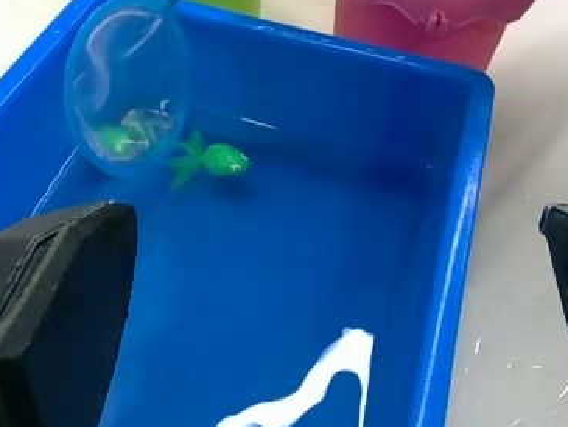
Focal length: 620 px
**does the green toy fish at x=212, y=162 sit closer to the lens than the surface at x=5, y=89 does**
no

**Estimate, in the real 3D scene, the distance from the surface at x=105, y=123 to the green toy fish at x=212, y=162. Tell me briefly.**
Around 5 cm, point to point.

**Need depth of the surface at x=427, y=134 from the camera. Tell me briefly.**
It's about 29 cm away.

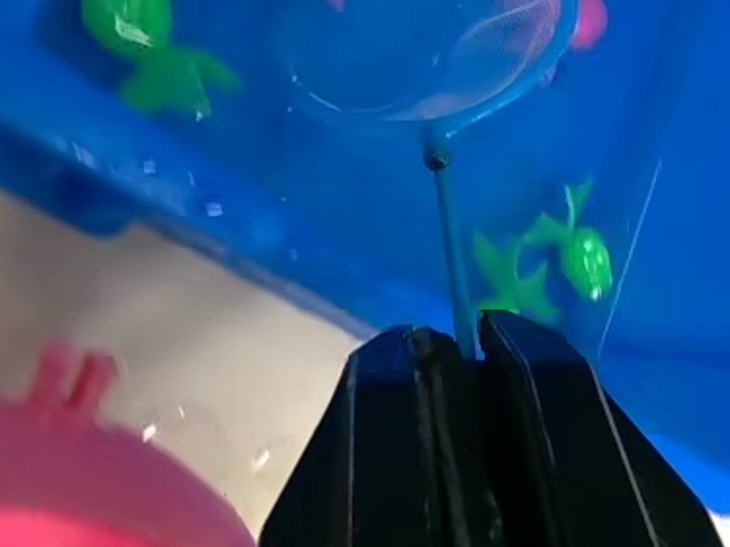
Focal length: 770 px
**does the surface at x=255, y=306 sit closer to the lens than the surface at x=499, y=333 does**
no

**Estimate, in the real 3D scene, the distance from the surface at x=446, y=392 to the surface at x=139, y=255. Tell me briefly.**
Around 12 cm, point to point.

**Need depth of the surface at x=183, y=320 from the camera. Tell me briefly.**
It's about 19 cm away.

